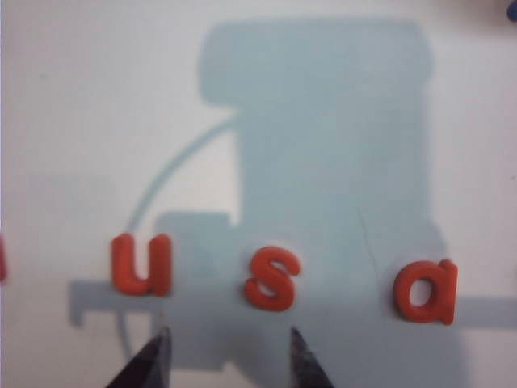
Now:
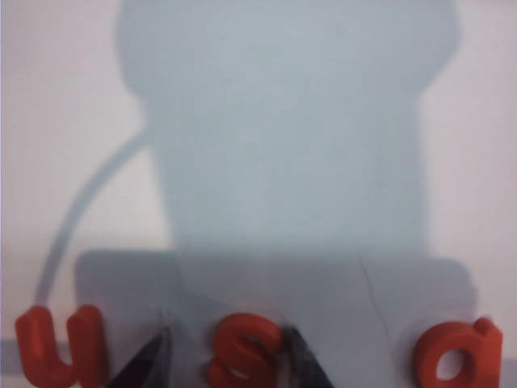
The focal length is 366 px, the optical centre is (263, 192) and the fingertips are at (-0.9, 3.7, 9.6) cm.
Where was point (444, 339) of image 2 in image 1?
[416, 270]
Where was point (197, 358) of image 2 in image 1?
[238, 278]
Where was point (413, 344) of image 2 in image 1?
[394, 276]
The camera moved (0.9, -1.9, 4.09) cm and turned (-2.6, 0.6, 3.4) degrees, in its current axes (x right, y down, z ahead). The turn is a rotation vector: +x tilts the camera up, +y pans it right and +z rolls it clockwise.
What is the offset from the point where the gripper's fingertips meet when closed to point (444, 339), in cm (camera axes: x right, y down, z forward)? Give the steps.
Match in image 1: (416, 270)
Lens distortion: small
Without the rotation = (416, 270) rotated by (2.6, -0.6, -3.4) degrees = (414, 244)
Parallax in y = 244 − 339 = -95 px
Pixels from centre = 244 − 192 = 52 px
Depth = (focal length × move down − pixels from centre × move ahead) ÷ parallax = (366 × (-1.9) − 52 × 4.09) ÷ (-95) = (-695.4 − 212.68) ÷ (-95) = -908.08 ÷ (-95) = 9.6 cm
Right of the camera = (x − centre x) × depth ÷ focal length = (444 − 263) × 9.6 ÷ 366 = 4.7 cm
Down from the camera = (y − centre y) × depth ÷ focal length = (339 − 192) × 9.6 ÷ 366 = 3.9 cm
From the fingertips = (right, down, depth) − fingertips = (4.7, 3.9, 9.6) − (-0.9, 3.7, 9.6) = (5.6, 0.2, 0.0) cm
Between the fingers? no
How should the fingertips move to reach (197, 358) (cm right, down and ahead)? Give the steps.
Match in image 1: (238, 278)
Lens distortion: small
Without the rotation = (238, 278) rotated by (2.6, -0.6, -3.4) degrees = (239, 262)
Parallax in y = 262 − 358 = -96 px
Pixels from centre = 262 − 192 = 70 px
Depth = (focal length × move down − pixels from centre × move ahead) ÷ parallax = (366 × (-1.9) − 70 × 4.09) ÷ (-96) = (-695.4 − 286.3) ÷ (-96) = -981.7 ÷ (-96) = 10.2 cm
Right of the camera = (x − centre x) × depth ÷ focal length = (197 − 263) × 10.2 ÷ 366 = -1.8 cm
Down from the camera = (y − centre y) × depth ÷ focal length = (358 − 192) × 10.2 ÷ 366 = 4.6 cm
From the fingertips = (right, down, depth) − fingertips = (-1.8, 4.6, 10.2) − (-0.9, 3.7, 9.6) = (-0.9, 0.9, 0.6) cm
Between the fingers? maybe
